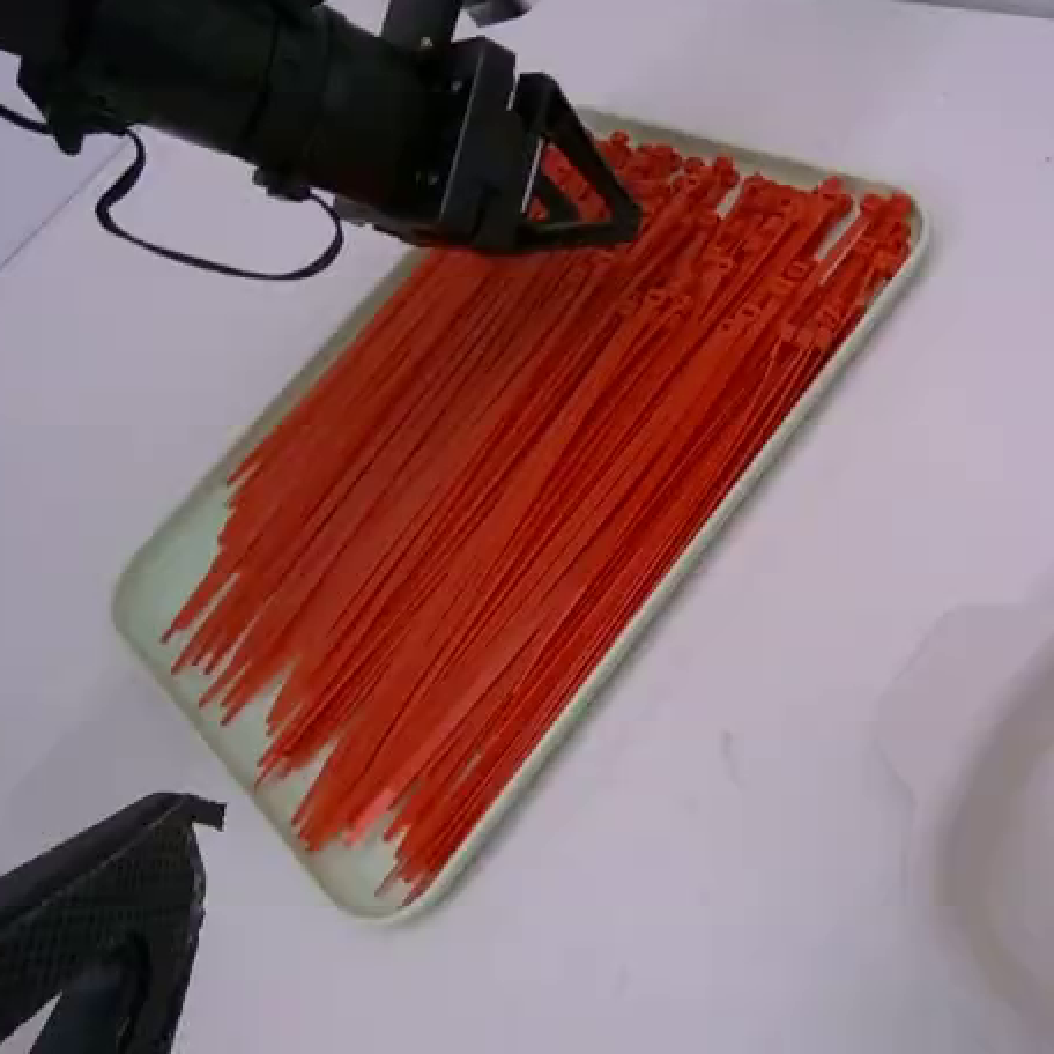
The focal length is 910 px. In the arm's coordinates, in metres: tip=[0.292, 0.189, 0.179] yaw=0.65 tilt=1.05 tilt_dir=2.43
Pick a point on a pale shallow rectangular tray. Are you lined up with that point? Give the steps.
Pale shallow rectangular tray: at (151, 604)
Going straight down, the gripper lands at: (898, 993)
Gap right in the picture ≈ -0.338 m
Gap up in the picture ≈ 0.183 m
Picture right, in the arm's axes = (cos(yaw), sin(yaw)) = (cos(0.65), sin(0.65)) = (0.796, 0.605)
Picture up, in the arm's axes = (-sin(yaw), cos(yaw)) = (-0.605, 0.796)
Move = gap right × picture right + gap up × picture up = -0.338 × (0.796, 0.605) + 0.183 × (-0.605, 0.796) = (-0.380, -0.059) m
Goal = tip + move = (0.292, 0.189) + (-0.380, -0.059) = (-0.088, 0.130) m
Length of the move = √((-0.380)² + (-0.059)²) = 0.385 m
Lined up (within 0.02 m)? 0.385 ≥ 0.02, so no
